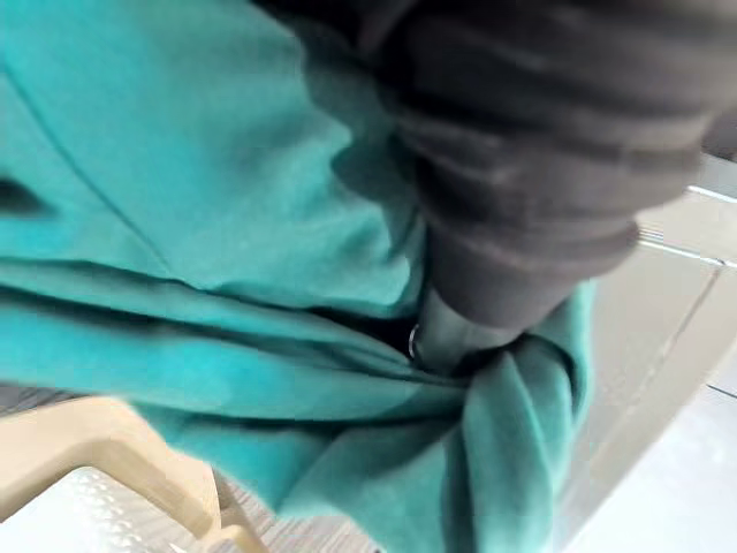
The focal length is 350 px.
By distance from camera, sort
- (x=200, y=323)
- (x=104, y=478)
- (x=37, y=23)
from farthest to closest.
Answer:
(x=104, y=478)
(x=200, y=323)
(x=37, y=23)

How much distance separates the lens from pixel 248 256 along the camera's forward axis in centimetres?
6.7

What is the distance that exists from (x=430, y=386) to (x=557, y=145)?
0.175ft

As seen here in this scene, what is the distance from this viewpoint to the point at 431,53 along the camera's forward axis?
0.05m

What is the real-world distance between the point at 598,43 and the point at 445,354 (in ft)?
0.20

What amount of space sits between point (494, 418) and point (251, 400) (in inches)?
2.01

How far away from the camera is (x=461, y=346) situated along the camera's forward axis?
0.08 metres

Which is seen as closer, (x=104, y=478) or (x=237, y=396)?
(x=237, y=396)

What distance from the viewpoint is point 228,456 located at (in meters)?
0.08

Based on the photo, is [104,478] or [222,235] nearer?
[222,235]

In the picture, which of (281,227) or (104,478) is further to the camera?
(104,478)

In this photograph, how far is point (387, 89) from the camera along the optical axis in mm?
57

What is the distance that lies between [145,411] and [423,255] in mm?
73

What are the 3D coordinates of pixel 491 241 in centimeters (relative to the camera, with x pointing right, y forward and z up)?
(2.0, 6.2, 0.8)

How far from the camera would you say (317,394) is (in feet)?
0.25

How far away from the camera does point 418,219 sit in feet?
0.23

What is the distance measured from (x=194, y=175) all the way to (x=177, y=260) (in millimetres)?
16

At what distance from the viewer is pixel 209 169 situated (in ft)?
0.20

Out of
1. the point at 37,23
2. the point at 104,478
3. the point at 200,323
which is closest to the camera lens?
the point at 37,23

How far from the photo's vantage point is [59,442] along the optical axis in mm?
269

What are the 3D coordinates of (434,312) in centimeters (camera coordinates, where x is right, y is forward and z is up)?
(1.3, 7.6, -0.6)

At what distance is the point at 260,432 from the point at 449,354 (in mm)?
46

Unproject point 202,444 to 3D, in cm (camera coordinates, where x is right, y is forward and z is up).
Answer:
(-3.9, 7.9, -3.5)
